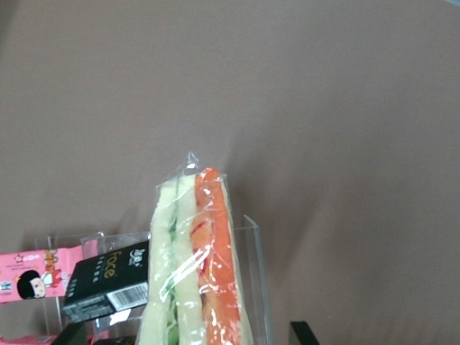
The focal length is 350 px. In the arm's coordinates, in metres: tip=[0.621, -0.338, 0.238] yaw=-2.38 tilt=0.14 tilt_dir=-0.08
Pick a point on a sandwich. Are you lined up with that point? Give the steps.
Sandwich: pixel (191, 305)
Spot straight below the gripper: (195, 315)
Offset right in the image ≈ -0.002 m
Offset up in the image ≈ 0.003 m
Image right, in the arm's axes = (cos(yaw), sin(yaw)) = (cos(-2.38), sin(-2.38)) = (-0.724, -0.690)
Image up, in the arm's axes = (-sin(yaw), cos(yaw)) = (0.690, -0.724)
Move = offset right · image right + offset up · image up = -0.002 · (-0.724, -0.690) + 0.003 · (0.690, -0.724) = (0.004, -0.001) m
Target = tip + move = (0.621, -0.338) + (0.004, -0.001) = (0.625, -0.339) m
Length of the move = √(0.004² + (-0.001)²) = 0.004 m
Lined up (within 0.02 m)? 0.004 < 0.02, so yes
